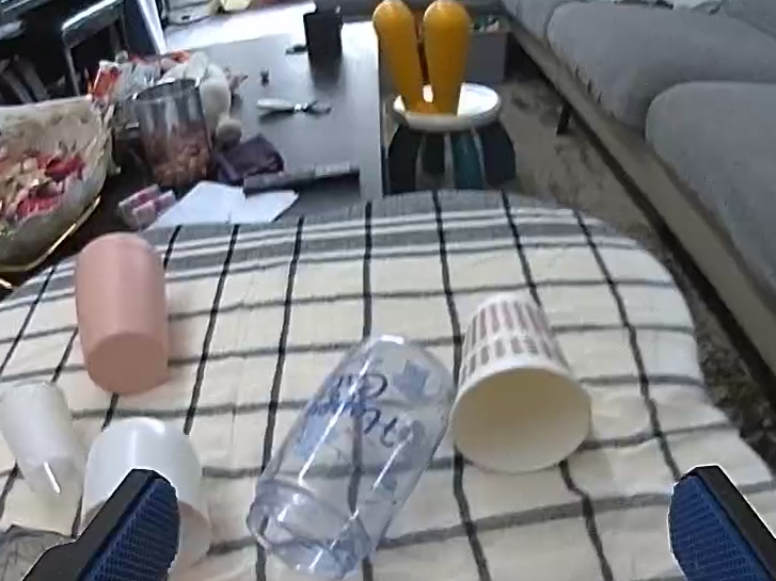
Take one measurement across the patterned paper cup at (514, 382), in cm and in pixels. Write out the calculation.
Real size ≈ 6.6 cm
Edge pixels: (461, 374), (587, 395)
Size in pixels = √((587 − 461)² + (395 − 374)²) = 128 px
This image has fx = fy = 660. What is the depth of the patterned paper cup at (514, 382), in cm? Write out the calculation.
Depth = focal length × real size ÷ size in pixels = 660 × 6.6 ÷ 128 = 34.0 cm
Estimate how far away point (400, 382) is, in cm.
32.7
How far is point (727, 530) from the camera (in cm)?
8.7
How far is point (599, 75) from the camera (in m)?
1.349
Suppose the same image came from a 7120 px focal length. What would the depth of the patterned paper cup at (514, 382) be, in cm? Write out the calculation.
Depth = focal length × real size ÷ size in pixels = 7120 × 6.6 ÷ 128 = 367.1 cm
